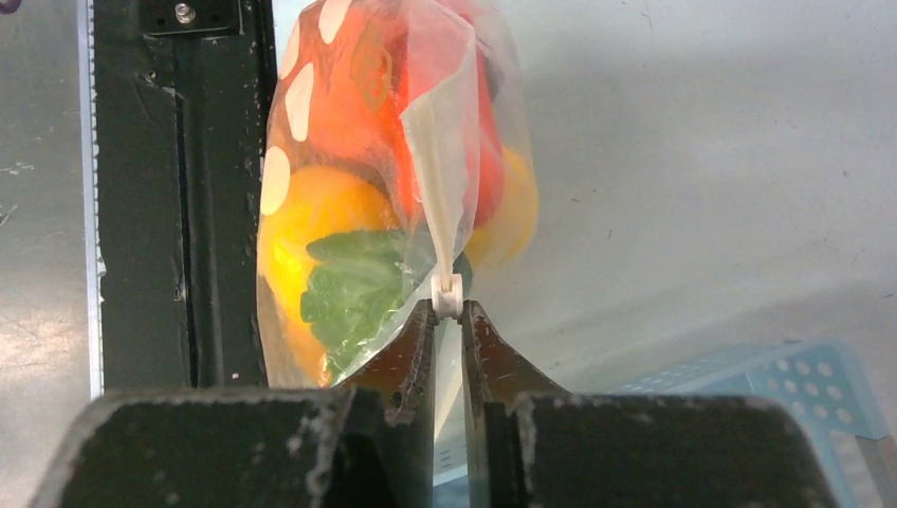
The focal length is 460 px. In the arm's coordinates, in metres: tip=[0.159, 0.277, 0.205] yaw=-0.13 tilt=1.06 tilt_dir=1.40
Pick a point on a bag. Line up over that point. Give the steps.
Bag: pixel (387, 233)
Going straight down, the gripper lands at: (432, 323)
Offset right in the picture ~ -0.023 m
Offset up in the picture ~ 0.030 m
Picture right, in the arm's axes = (cos(yaw), sin(yaw)) = (cos(-0.13), sin(-0.13)) = (0.992, -0.130)
Picture up, in the arm's axes = (-sin(yaw), cos(yaw)) = (0.130, 0.992)
Move = offset right * picture right + offset up * picture up = -0.023 * (0.992, -0.130) + 0.030 * (0.130, 0.992) = (-0.019, 0.033) m
Goal = tip + move = (0.159, 0.277) + (-0.019, 0.033) = (0.140, 0.310) m
Length of the move = sqrt((-0.019)**2 + 0.033**2) = 0.038 m
Lined up to begin with (within 0.02 m)? 0.038 >= 0.02, so no
